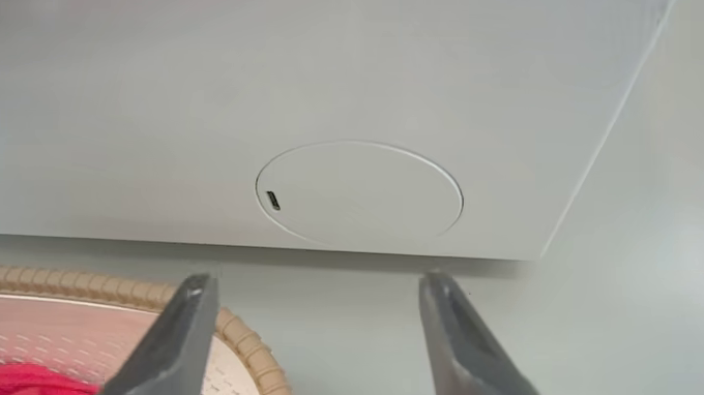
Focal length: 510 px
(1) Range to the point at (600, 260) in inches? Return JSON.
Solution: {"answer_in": 13.3}
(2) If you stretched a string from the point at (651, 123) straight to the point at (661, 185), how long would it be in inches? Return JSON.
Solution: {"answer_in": 2.3}
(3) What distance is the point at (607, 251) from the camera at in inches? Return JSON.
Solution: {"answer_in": 13.4}
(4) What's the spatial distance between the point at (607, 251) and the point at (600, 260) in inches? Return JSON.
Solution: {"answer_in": 0.3}
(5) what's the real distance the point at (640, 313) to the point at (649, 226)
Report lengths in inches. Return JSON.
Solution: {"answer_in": 2.6}
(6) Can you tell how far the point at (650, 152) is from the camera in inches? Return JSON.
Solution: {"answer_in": 15.1}
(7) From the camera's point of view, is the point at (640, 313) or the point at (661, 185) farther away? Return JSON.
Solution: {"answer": "point at (661, 185)"}
